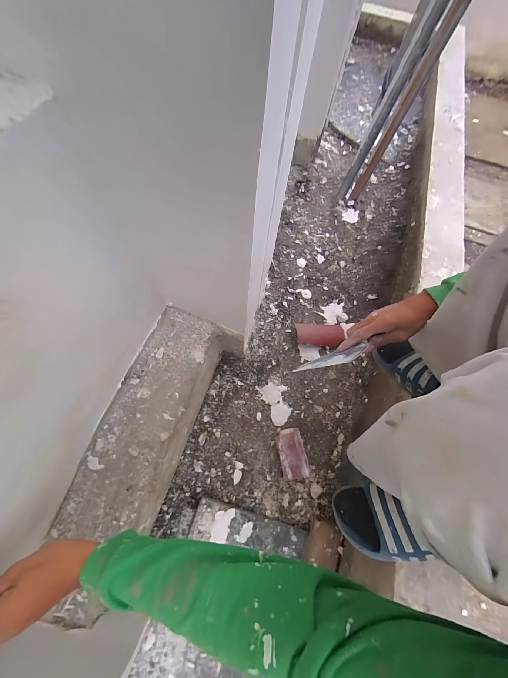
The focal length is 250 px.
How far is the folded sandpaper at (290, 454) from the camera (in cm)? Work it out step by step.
Edges: (287, 428), (298, 480)
True size ≈ 14.6 cm
Apparent size = √((298 − 287)² + (480 − 428)²) = 53 px
Depth = focal length × true size / apparent size = 250 × 14.6 / 53 = 68.9 cm
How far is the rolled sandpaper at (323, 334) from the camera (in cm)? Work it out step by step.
Edges: (296, 335), (345, 337)
True size ≈ 15.4 cm
Apparent size = √((345 − 296)² + (337 − 335)²) = 49 px
Depth = focal length × true size / apparent size = 250 × 15.4 / 49 = 78.6 cm
